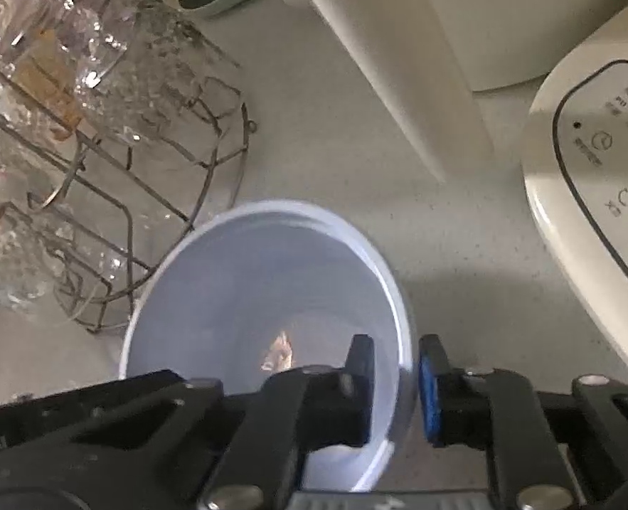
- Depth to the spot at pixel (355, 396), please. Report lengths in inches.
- 3.9 inches.
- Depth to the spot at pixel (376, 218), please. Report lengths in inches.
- 8.7 inches.
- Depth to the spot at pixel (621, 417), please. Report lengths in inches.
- 2.8 inches.
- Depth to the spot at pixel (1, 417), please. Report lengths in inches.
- 4.5 inches.
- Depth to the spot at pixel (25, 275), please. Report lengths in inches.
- 8.6 inches.
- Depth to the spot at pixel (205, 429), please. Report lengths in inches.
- 3.3 inches.
